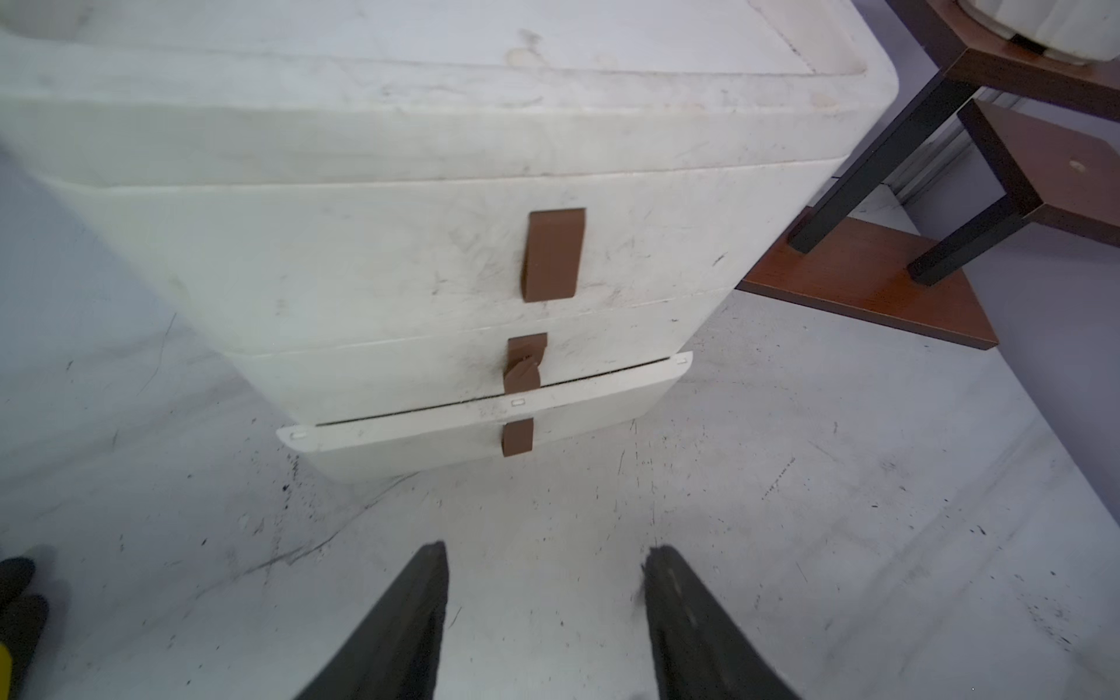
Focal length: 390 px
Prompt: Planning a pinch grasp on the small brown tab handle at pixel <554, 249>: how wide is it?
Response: 21 mm

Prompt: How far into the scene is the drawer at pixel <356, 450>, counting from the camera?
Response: 225 mm

